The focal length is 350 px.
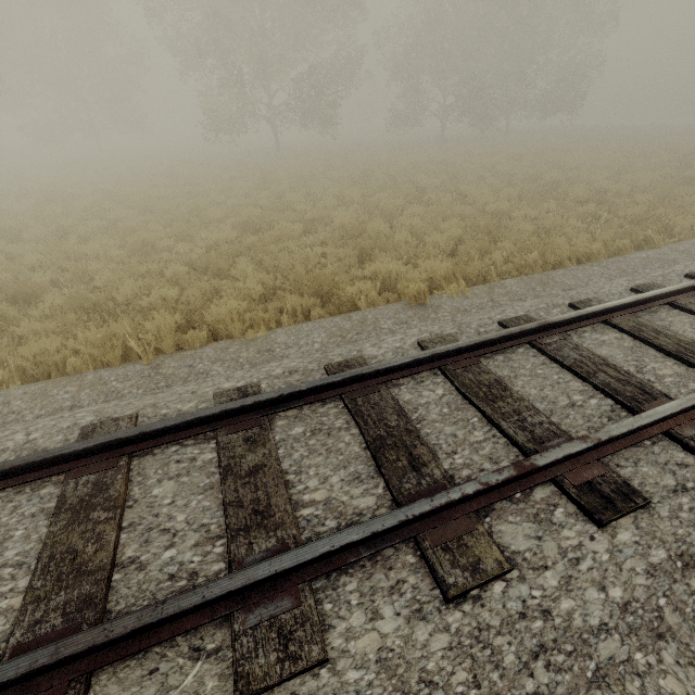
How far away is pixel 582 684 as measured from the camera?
1864mm

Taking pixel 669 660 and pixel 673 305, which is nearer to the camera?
pixel 669 660

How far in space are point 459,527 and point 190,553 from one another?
1.85m

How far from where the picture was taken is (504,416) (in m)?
3.22

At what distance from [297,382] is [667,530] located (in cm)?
323

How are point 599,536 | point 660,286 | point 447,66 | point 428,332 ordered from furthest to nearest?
point 447,66 → point 660,286 → point 428,332 → point 599,536

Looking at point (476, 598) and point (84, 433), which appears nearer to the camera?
point (476, 598)

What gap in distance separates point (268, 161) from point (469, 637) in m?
28.5

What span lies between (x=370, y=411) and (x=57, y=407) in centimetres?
353

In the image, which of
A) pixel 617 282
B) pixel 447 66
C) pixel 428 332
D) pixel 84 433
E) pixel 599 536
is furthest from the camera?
pixel 447 66

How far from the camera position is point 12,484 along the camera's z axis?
2816 mm

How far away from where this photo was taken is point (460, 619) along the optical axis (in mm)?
2004

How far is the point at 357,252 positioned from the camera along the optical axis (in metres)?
8.02

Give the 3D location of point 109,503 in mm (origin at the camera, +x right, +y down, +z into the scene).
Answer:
(-1825, 1193, 2660)

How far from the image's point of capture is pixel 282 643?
191 centimetres

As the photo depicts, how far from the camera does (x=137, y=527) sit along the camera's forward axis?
255 centimetres

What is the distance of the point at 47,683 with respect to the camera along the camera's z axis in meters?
1.80

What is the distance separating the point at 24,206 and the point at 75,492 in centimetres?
1784

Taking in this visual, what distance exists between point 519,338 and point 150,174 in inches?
1014

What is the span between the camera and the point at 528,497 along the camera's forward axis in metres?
2.61

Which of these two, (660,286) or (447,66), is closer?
(660,286)
